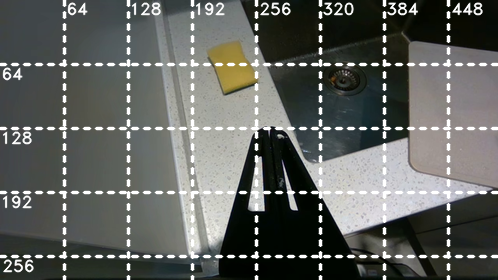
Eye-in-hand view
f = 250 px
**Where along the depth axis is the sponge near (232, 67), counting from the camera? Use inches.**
16.5 in

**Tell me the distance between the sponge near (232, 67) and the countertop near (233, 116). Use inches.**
3.5 in

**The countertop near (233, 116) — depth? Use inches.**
15.7 in

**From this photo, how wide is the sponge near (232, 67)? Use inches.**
2.3 in

